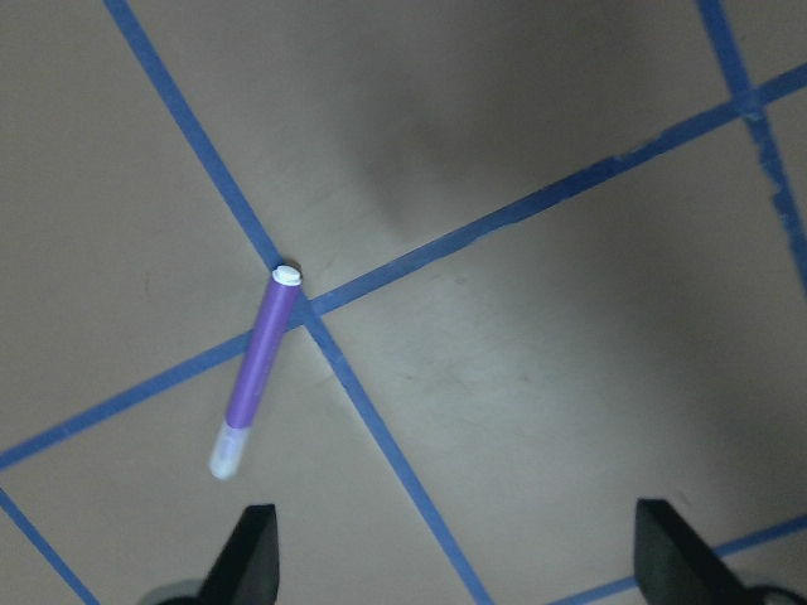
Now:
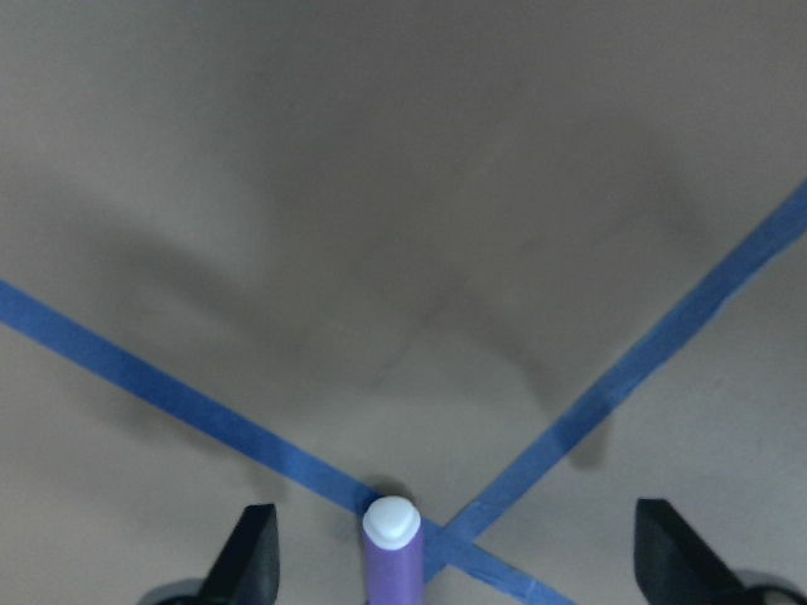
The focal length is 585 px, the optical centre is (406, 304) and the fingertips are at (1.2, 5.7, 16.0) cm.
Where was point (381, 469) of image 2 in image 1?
[292, 251]
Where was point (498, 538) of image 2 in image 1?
[333, 321]
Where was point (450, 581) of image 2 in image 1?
[300, 336]
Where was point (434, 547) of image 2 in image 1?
[300, 311]
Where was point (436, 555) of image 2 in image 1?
[299, 316]
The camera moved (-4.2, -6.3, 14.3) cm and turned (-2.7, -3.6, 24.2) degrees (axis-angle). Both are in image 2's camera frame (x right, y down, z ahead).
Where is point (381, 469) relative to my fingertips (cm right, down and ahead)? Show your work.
In image 1: (292, 251)
Lens distortion: small
Corrected for the turn = (292, 251) rotated by (2.7, 3.6, -24.2) degrees = (311, 268)
Disparity in y = 268 - 469 = -201 px
Pixels from centre = 268 - 304 = -36 px
Depth = (focal length × move down - pixels from centre × move ahead) / disparity = (585 × (-6.3) - (-36) × 14.3) / (-201) = (-3685.5 - (-514.8)) / (-201) = -3170.7 / (-201) = 15.8 cm
Right of the camera = (x - centre x) × depth / focal length = (381 - 406) × 15.8 / 585 = -0.7 cm
Down from the camera = (y - centre y) × depth / focal length = (469 - 304) × 15.8 / 585 = 4.5 cm
Offset = (right, down, depth) - fingertips = (-0.7, 4.5, 15.8) - (1.2, 5.7, 16.0) = (-1.9, -1.2, -0.2) cm
Between the fingers? maybe
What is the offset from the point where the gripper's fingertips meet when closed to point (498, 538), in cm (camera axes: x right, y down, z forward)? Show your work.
In image 1: (333, 321)
Lens distortion: small
Corrected for the turn = (333, 321) rotated by (2.7, 3.6, -24.2) degrees = (377, 315)
Disparity in y = 315 - 538 = -223 px
Pixels from centre = 315 - 304 = 11 px
Depth = (focal length × move down - pixels from centre × move ahead) / disparity = (585 × (-6.3) - 11 × 14.3) / (-223) = (-3685.5 - 157.3) / (-223) = -3842.8 / (-223) = 17.2 cm
Right of the camera = (x - centre x) × depth / focal length = (498 - 406) × 17.2 / 585 = 2.7 cm
Down from the camera = (y - centre y) × depth / focal length = (538 - 304) × 17.2 / 585 = 6.9 cm
Offset = (right, down, depth) - fingertips = (2.7, 6.9, 17.2) - (1.2, 5.7, 16.0) = (1.5, 1.2, 1.2) cm
Between the fingers? maybe
